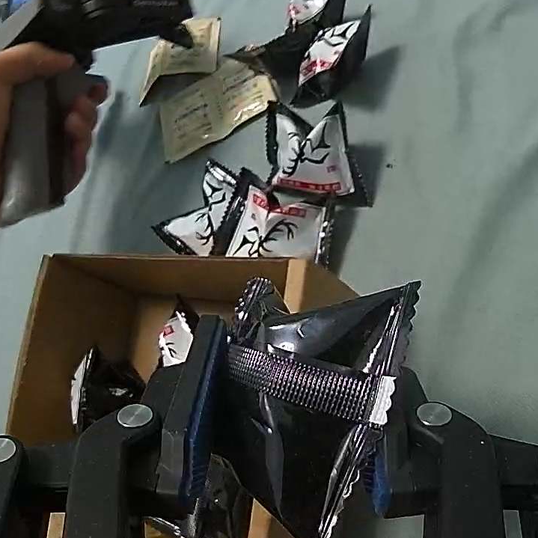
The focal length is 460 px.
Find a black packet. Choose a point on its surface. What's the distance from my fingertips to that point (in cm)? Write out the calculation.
Where the fingertips would meet: at (286, 335), depth ≈ 12.9 cm
Black packet: at (334, 57), depth ≈ 26.6 cm
Forward = object depth − fingertip depth = 26.6 − 12.9 = 13.7 cm
Right of the fingertips ≈ 3.0 cm
Down from the fingertips ≈ -12.7 cm
Distance = √(forward² + right² + down²) = √(13.7² + 3.0² + (-12.7)²) = 18.9 cm
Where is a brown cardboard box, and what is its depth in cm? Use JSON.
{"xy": [114, 304], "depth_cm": 26.9}
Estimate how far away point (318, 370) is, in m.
0.092
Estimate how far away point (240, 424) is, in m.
0.098
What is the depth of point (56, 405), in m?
0.227
